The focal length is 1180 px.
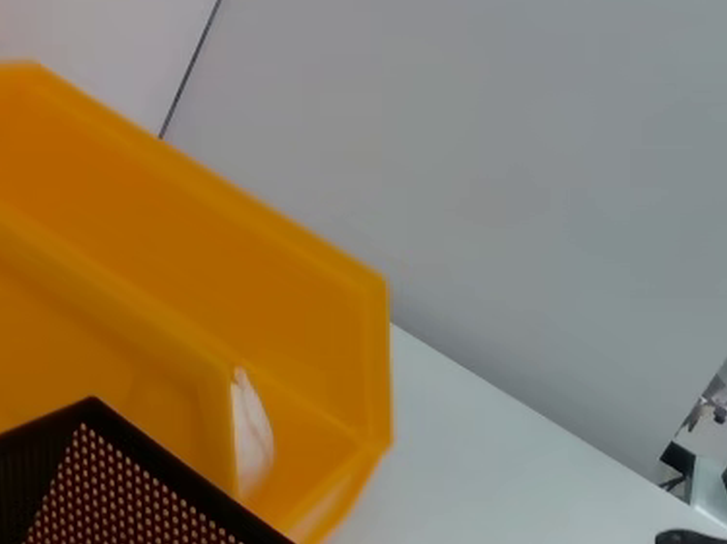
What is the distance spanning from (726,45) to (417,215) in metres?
0.22

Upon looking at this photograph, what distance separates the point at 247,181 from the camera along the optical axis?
2.640 feet

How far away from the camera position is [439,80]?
749 mm

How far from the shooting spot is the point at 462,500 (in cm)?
59.7

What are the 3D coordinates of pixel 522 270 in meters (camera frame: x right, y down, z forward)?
(0.103, -0.001, 0.764)

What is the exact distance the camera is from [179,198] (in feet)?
1.58

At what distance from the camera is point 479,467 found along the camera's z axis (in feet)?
2.09

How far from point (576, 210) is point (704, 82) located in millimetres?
108

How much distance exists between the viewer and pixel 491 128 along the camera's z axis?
74.8 centimetres

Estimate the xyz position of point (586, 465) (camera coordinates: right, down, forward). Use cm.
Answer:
(13.3, 11.6, 70.3)

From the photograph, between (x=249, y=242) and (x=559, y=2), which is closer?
(x=249, y=242)

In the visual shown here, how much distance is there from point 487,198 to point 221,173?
184 mm

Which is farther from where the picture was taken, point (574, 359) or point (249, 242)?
point (574, 359)

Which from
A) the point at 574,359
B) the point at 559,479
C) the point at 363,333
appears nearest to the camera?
the point at 363,333

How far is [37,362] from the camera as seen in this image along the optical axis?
1.219ft

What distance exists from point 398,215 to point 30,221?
1.044 ft

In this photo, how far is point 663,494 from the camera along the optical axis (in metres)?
0.71

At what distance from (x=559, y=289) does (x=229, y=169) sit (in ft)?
0.78

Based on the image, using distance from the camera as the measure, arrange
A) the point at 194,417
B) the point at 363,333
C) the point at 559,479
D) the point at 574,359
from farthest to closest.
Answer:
the point at 574,359 > the point at 559,479 > the point at 363,333 > the point at 194,417

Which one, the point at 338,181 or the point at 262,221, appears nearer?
the point at 262,221

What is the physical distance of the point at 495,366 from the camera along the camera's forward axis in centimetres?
78.3

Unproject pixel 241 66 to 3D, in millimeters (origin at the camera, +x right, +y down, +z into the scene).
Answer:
(-81, -136, 783)

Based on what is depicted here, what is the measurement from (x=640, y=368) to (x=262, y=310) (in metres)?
0.36
